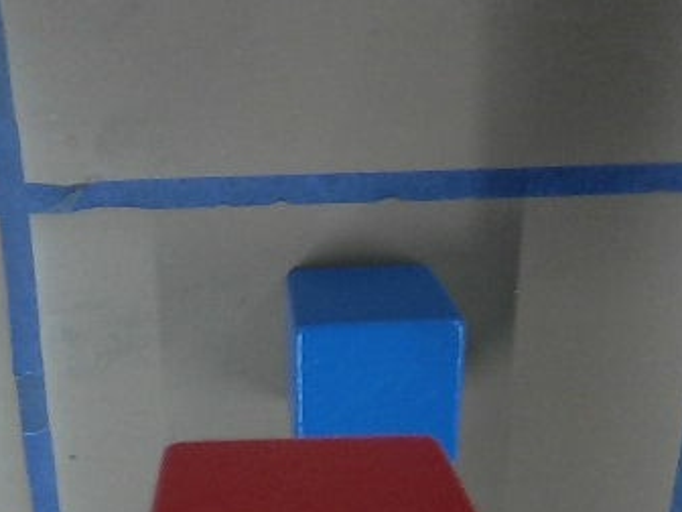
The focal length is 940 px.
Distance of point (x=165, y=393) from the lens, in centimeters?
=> 32.2 cm
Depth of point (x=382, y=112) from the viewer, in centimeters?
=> 30.1 cm
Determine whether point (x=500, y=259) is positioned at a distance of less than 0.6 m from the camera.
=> yes
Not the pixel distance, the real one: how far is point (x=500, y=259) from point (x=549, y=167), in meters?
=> 0.033 m
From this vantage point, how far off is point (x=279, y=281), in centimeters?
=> 31.4 cm
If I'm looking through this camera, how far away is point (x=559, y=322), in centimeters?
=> 33.0 cm
